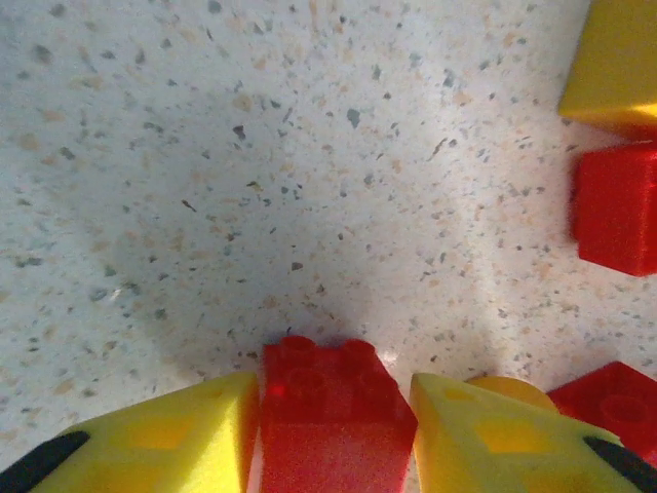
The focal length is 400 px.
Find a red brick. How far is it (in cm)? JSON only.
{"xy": [320, 382], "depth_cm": 8.6}
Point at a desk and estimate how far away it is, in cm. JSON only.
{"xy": [308, 154], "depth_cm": 9.8}
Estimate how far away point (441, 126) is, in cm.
10.4
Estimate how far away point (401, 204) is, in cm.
10.7
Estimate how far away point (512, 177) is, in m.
0.11
